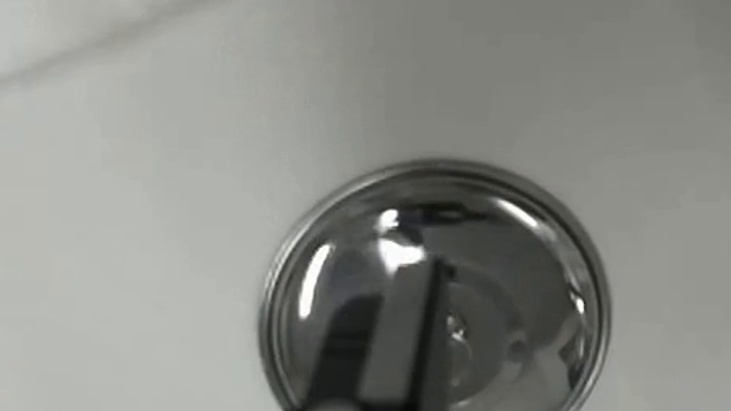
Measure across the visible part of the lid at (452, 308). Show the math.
True size ≈ 9.2 cm
Edges: (279, 250), (601, 358)
Size in the image = sqrt((601 - 279)^2 + (358 - 250)^2) = 340 px
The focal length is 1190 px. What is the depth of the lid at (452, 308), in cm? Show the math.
Depth = focal length * true size / size in the image = 1190 * 9.2 / 340 = 32.2 cm
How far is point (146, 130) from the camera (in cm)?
29.6
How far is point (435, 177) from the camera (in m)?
0.308
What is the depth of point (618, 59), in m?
0.306
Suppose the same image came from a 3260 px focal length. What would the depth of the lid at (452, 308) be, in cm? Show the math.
Depth = focal length * true size / size in the image = 3260 * 9.2 / 340 = 88.2 cm
